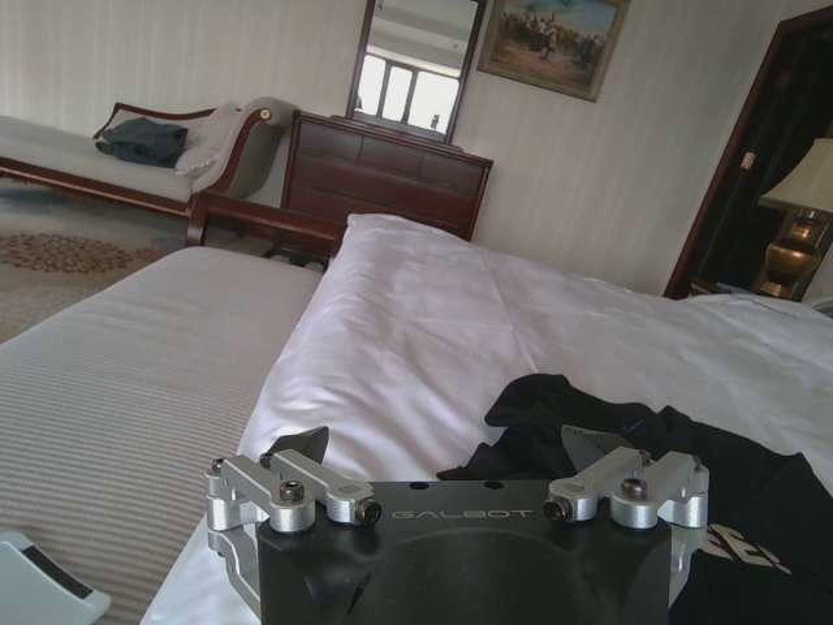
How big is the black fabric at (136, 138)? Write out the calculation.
Real span ≈ 43.1 cm
Opposite edges: (103, 132), (183, 148)
Span in the image = √((183 - 103)² + (148 - 132)²) = 82 px
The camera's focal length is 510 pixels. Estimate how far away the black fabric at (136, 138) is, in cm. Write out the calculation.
Distance from the camera = focal length · real span / span in the image = 510 · 43.1 / 82 = 268.1 cm
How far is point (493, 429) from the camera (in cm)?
55.7
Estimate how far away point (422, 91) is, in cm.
325.9
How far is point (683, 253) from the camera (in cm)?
360.5
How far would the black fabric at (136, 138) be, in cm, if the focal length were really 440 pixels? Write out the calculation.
Distance from the camera = focal length · real span / span in the image = 440 · 43.1 / 82 = 231.3 cm
